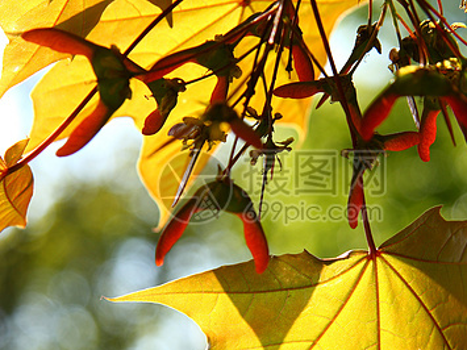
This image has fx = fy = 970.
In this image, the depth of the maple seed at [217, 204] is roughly 22.0 cm.
